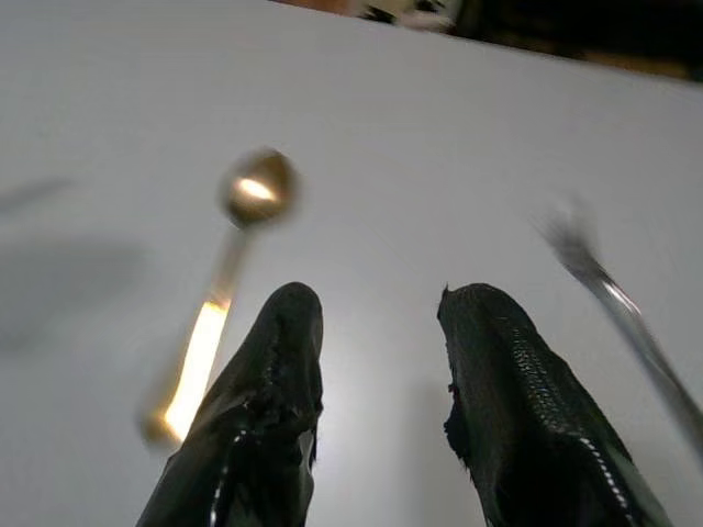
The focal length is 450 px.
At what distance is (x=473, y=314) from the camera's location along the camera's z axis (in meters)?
0.084

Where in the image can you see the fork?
(615,296)

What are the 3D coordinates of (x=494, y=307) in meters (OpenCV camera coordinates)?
(0.027, 0.009, 0.083)

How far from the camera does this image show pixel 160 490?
0.198 feet

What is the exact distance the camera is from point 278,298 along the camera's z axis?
3.67 inches

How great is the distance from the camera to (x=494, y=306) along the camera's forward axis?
8.3cm

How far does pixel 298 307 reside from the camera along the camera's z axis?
0.089m

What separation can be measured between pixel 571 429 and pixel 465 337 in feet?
0.089

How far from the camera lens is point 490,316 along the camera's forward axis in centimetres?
8.0

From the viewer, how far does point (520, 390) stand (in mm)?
65

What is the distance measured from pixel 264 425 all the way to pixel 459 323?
0.044m

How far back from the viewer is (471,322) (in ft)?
0.274

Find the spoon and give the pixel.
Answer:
[225, 275]

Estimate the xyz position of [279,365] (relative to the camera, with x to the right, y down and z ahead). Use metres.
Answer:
(-0.012, 0.017, 0.072)
